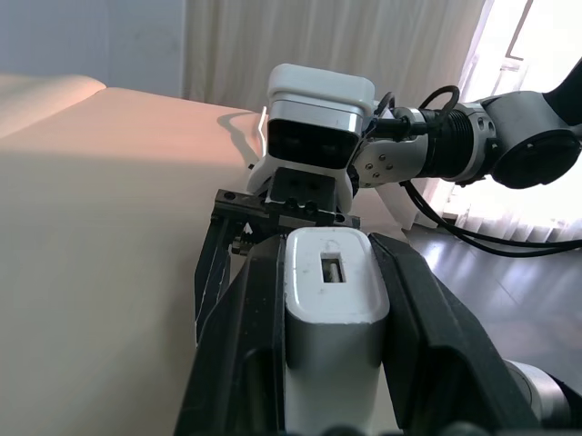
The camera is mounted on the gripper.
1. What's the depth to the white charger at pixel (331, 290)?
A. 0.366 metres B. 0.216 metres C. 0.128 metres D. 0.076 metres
D
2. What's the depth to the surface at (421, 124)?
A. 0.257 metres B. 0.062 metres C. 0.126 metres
A
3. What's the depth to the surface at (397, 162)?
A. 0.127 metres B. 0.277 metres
B
